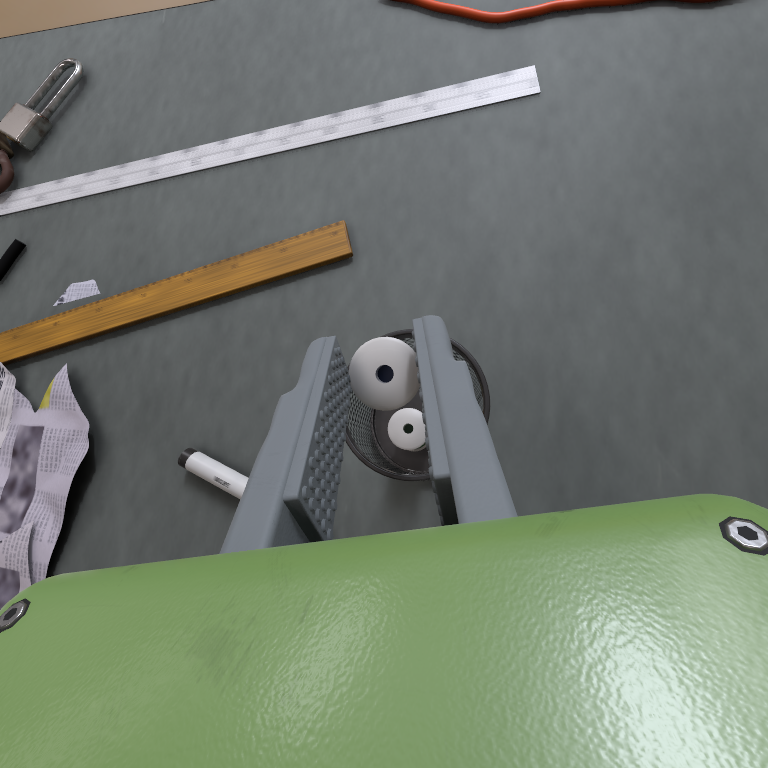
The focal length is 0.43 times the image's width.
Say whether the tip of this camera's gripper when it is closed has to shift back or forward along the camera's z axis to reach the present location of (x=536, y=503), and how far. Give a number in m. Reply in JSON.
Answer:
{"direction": "forward", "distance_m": 0.112}

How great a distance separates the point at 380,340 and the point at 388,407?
0.025 metres

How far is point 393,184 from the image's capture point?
0.334 metres

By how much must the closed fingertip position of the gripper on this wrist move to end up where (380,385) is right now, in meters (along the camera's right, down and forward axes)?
(0.000, 0.021, -0.011)

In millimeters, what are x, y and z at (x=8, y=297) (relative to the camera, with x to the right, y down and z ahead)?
(-412, -95, 391)

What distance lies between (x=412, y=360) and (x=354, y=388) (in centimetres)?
2.4

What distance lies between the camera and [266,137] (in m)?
0.370

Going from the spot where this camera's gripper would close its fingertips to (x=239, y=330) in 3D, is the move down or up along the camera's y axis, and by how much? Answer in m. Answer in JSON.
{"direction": "up", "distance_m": 0.030}

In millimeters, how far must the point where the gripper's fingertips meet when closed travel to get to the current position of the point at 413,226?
216

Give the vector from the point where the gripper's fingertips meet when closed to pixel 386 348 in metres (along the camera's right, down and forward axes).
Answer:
(0.002, 0.007, -0.012)

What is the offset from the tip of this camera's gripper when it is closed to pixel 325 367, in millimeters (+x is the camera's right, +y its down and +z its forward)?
(-17, 15, -33)

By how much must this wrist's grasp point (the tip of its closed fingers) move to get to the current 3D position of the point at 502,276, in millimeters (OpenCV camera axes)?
(100, -70, 151)

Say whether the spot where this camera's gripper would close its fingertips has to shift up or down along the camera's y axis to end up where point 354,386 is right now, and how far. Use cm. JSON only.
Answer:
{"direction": "down", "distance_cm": 2.1}

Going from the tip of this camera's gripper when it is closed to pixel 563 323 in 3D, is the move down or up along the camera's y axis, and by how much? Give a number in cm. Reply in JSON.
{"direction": "up", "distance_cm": 2.7}

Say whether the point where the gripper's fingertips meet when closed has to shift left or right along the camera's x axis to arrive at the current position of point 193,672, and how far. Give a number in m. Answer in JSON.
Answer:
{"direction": "left", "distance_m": 0.020}

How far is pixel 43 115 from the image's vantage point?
1.400 feet

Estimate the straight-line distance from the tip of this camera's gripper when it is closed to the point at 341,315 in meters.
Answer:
0.179

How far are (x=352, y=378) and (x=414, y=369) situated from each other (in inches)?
0.94

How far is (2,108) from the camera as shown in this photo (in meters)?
0.463

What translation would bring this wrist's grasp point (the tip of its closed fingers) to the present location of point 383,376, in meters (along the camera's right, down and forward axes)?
(0.001, 0.017, -0.005)
